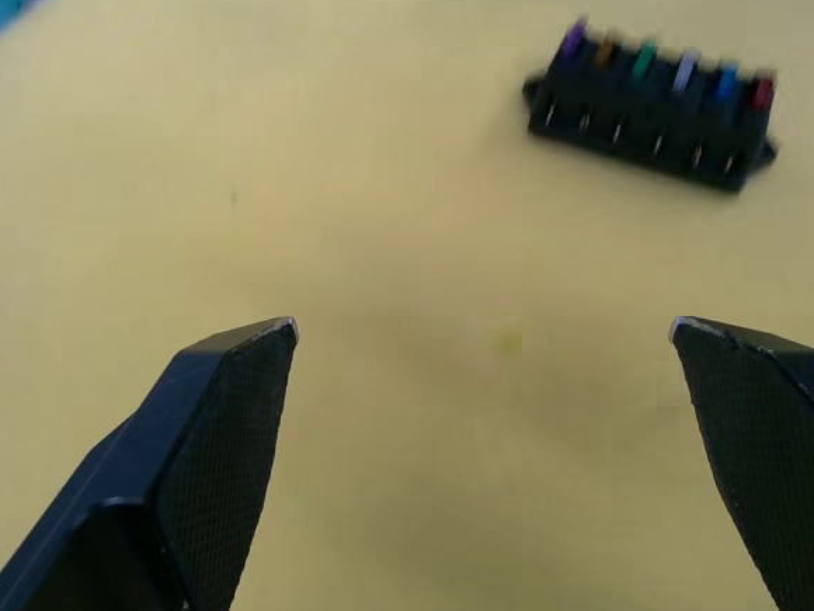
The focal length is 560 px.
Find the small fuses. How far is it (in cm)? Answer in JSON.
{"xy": [664, 69], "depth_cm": 22.5}
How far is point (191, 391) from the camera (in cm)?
6.6
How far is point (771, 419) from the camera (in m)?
0.072
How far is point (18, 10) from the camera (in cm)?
32.9
